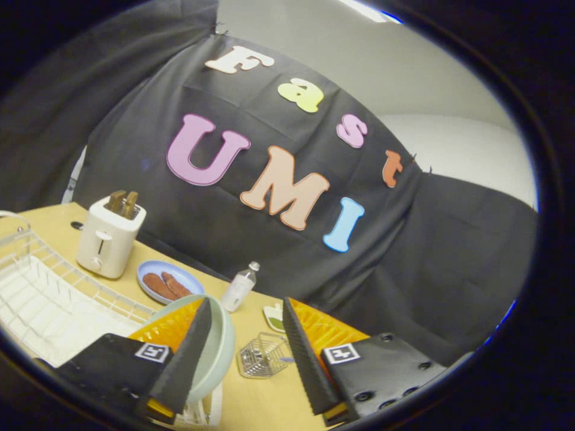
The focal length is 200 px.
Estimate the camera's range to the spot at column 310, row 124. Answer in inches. 36.3
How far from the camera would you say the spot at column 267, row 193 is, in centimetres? 84.3
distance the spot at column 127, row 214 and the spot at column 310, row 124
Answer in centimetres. 93.2
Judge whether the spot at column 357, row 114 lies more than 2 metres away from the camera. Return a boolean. False
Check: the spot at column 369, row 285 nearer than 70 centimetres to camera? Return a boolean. False
